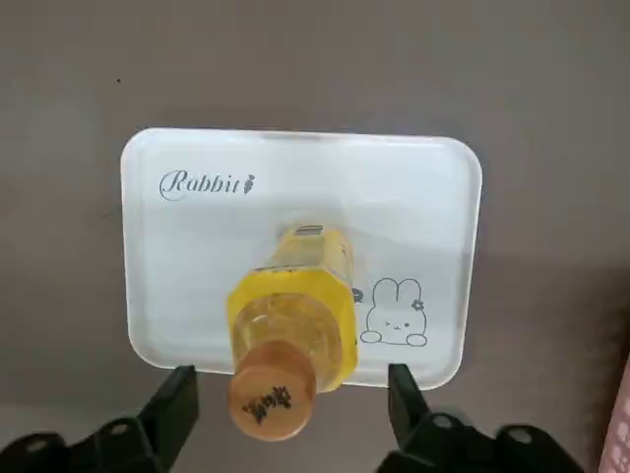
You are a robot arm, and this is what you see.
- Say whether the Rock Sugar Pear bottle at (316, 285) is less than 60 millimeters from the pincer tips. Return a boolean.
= true
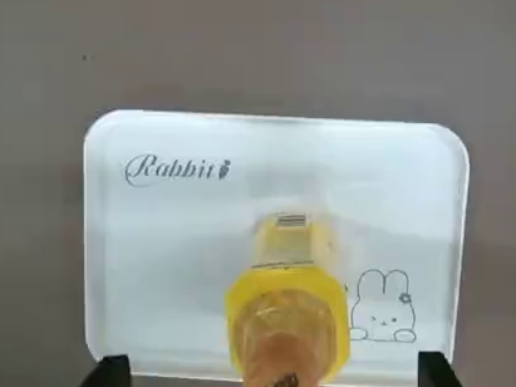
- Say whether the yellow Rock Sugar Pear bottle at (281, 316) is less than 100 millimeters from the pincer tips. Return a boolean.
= true
